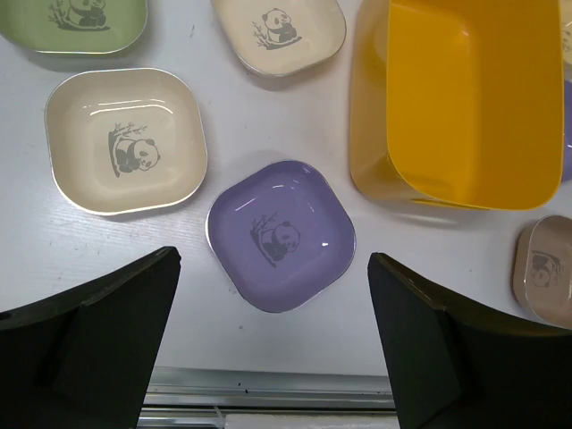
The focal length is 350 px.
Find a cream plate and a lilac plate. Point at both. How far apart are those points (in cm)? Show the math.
Cream plate: pixel (126, 138), depth ≈ 37.1 cm
Lilac plate: pixel (281, 234), depth ≈ 40.1 cm
Gap across the image ≈ 19.4 cm
Depth gap = 40.1 - 37.1 = 3.0 cm
Straight-line distance = sqrt(gap across the image^2 + depth gap^2) = sqrt(19.4^2 + 3.0^2) = 19.6 cm
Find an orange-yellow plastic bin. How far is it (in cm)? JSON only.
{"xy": [458, 88], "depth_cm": 48.1}
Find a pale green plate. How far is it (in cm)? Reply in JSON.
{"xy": [42, 26], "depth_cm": 36.1}
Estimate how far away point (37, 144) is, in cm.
35.0
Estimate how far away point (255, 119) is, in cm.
40.9
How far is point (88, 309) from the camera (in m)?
0.08
